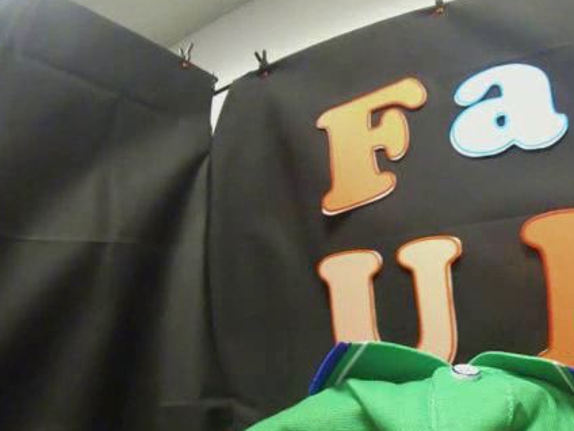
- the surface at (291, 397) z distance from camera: 0.953 metres.
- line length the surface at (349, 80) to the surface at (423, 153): 0.372 metres.
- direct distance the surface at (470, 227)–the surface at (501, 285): 0.141 metres.
